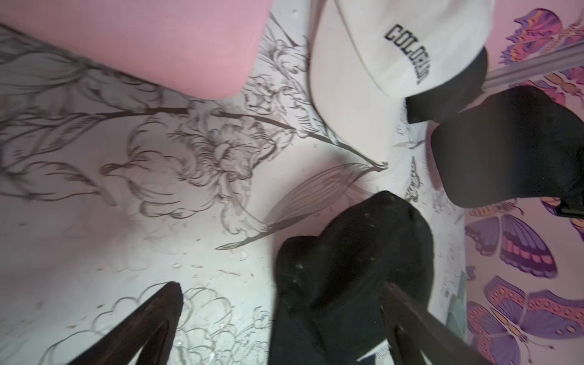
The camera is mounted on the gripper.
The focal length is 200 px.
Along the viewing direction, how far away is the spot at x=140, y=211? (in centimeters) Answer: Around 12.2 centimeters.
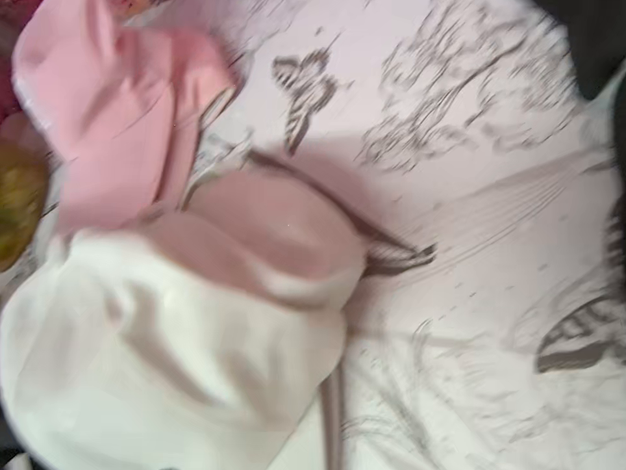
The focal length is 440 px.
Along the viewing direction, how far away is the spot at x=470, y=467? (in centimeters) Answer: Around 19.2 centimeters.
